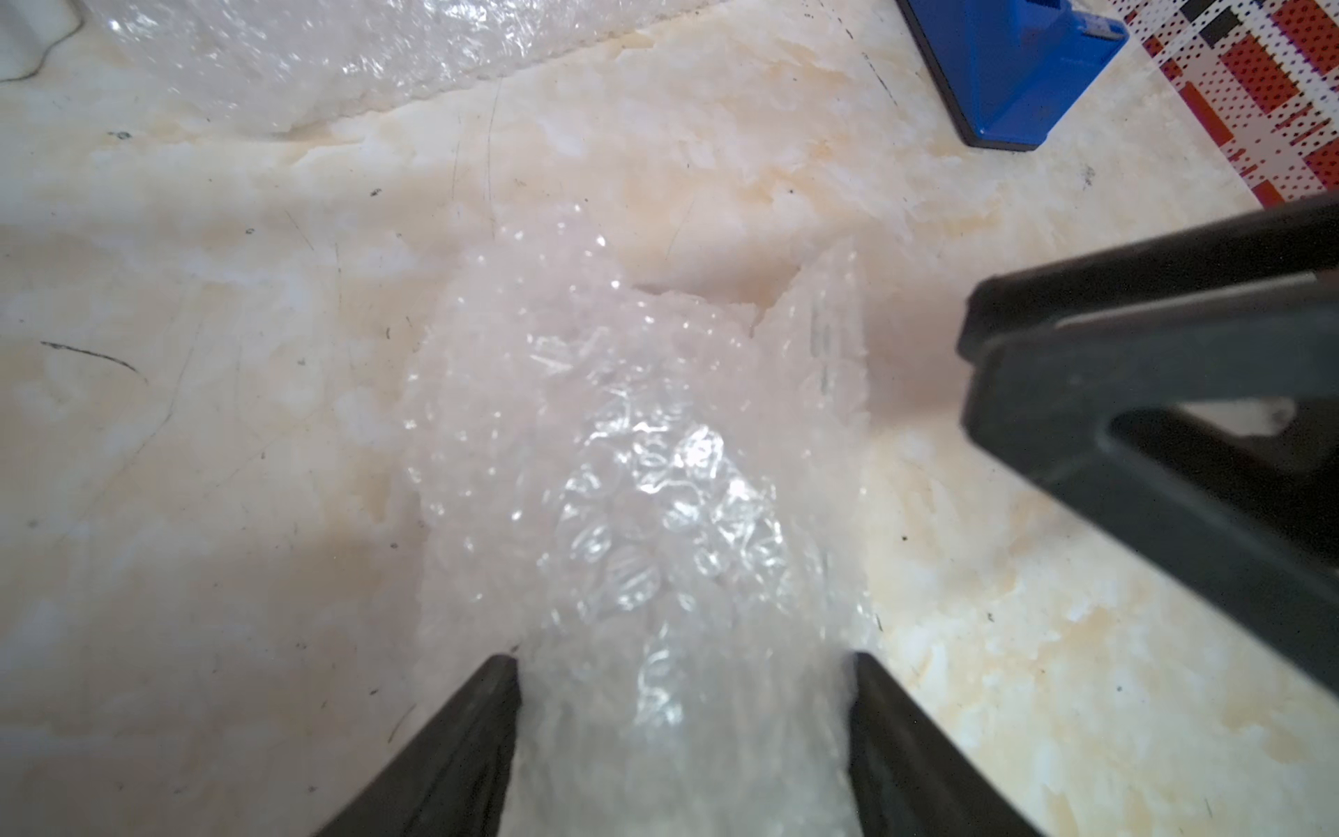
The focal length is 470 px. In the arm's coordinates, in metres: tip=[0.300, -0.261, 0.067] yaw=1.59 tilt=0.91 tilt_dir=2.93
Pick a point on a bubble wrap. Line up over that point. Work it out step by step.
Bubble wrap: at (276, 65)
Where the gripper would land: (624, 663)
Gap right in the image ≈ -0.116 m
Gap up in the image ≈ 0.148 m
Image right, in the arm's axes = (cos(yaw), sin(yaw)) = (cos(1.59), sin(1.59)) = (-0.019, 1.000)
Image up, in the arm's axes = (-sin(yaw), cos(yaw)) = (-1.000, -0.019)
Move = gap right · image right + gap up · image up = -0.116 · (-0.019, 1.000) + 0.148 · (-1.000, -0.019) = (-0.146, -0.119) m
New position = tip + move = (0.300, -0.261) + (-0.146, -0.119) = (0.154, -0.380) m
Distance to move = √((-0.146)² + (-0.119)²) = 0.188 m
Lined up before the move (within 0.02 m)? 0.188 ≥ 0.02, so no
